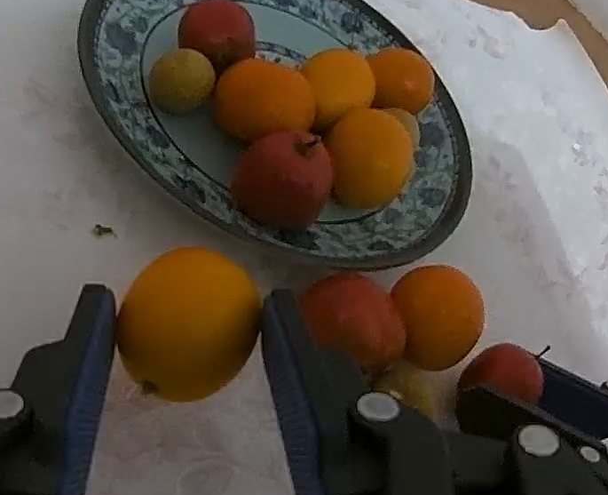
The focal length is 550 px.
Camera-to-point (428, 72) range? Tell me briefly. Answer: Its depth is about 0.232 m.
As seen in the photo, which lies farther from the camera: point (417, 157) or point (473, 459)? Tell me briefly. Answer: Point (417, 157) is more distant.
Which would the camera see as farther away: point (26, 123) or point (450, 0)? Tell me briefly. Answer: The farther one is point (450, 0).
